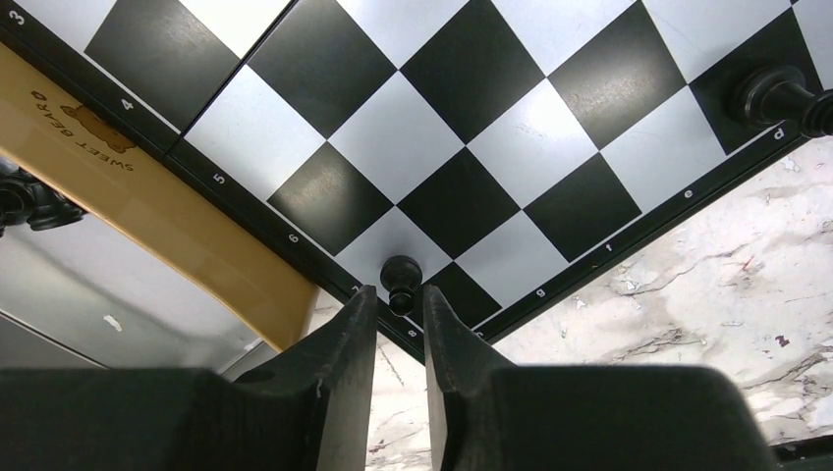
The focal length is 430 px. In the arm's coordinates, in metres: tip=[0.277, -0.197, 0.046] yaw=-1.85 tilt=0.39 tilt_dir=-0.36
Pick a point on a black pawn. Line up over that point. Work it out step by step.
Black pawn: pixel (400, 275)
Going straight down, the gripper lands at: (399, 294)
Gap right in the picture ≈ 0.000 m
Gap up in the picture ≈ 0.002 m
Picture right, in the arm's axes = (cos(yaw), sin(yaw)) = (cos(-1.85), sin(-1.85)) = (-0.276, -0.961)
Picture up, in the arm's axes = (-sin(yaw), cos(yaw)) = (0.961, -0.276)
Move = gap right × picture right + gap up × picture up = 0.000 × (-0.276, -0.961) + 0.002 × (0.961, -0.276) = (0.002, -0.001) m
Target = tip + move = (0.277, -0.197) + (0.002, -0.001) = (0.279, -0.198) m
Distance to move = √(0.002² + (-0.001)²) = 0.002 m
Lined up to begin with (within 0.02 m)? 0.002 < 0.02, so yes
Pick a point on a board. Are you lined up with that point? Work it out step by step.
Board: pixel (487, 137)
Going straight down, the gripper lands at: (399, 294)
Gap right in the picture ≈ 0.029 m
Gap up in the picture ≈ 0.051 m
Picture right, in the arm's axes = (cos(yaw), sin(yaw)) = (cos(-1.85), sin(-1.85)) = (-0.276, -0.961)
Picture up, in the arm's axes = (-sin(yaw), cos(yaw)) = (0.961, -0.276)
Move = gap right × picture right + gap up × picture up = 0.029 × (-0.276, -0.961) + 0.051 × (0.961, -0.276) = (0.041, -0.042) m
Target = tip + move = (0.277, -0.197) + (0.041, -0.042) = (0.318, -0.239) m
Distance to move = √(0.041² + (-0.042)²) = 0.059 m
Lined up (within 0.02 m)? 0.059 ≥ 0.02, so no
